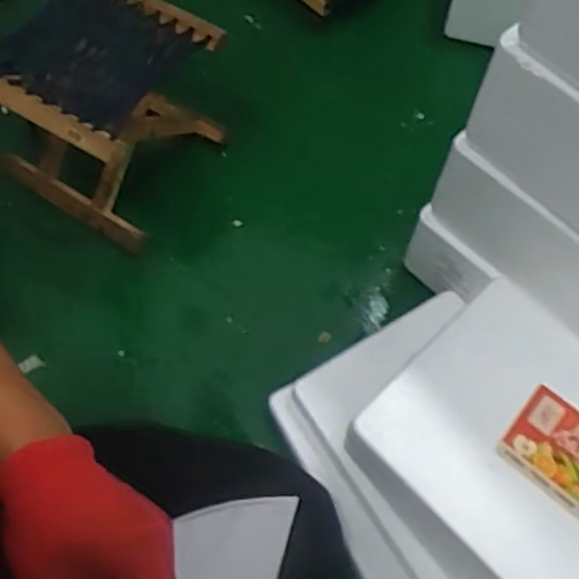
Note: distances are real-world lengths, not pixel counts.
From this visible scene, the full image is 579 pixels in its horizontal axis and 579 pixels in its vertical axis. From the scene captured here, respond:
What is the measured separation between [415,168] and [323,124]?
169 millimetres

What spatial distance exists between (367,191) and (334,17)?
0.345 metres

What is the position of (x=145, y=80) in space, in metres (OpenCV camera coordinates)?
(-0.185, -0.268, 0.889)

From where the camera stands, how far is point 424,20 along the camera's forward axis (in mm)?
1209

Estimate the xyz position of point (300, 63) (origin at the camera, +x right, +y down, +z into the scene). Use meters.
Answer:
(0.019, -0.390, 1.211)

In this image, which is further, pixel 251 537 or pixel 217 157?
pixel 217 157

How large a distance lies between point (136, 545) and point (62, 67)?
0.715 m

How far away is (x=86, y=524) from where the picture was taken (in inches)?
14.65

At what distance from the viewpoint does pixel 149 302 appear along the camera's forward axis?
999 millimetres

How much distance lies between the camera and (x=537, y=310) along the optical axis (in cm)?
82.5

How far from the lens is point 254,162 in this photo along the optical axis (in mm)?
1115

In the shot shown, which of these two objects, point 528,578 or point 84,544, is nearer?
point 84,544

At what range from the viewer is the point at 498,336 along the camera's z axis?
2.616ft

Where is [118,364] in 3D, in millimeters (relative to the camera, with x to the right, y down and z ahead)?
(-231, 101, 952)

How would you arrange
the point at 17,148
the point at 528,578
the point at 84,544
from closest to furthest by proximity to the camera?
the point at 84,544 < the point at 528,578 < the point at 17,148

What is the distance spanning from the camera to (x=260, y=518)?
2.056 feet

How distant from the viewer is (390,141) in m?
1.144

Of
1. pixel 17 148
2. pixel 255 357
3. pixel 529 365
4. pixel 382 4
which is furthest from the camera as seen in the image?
pixel 382 4

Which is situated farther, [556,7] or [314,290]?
[314,290]

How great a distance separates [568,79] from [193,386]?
0.577 meters

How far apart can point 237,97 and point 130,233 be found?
1.005 feet

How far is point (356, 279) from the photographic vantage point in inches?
40.75

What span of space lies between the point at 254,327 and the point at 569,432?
0.414m
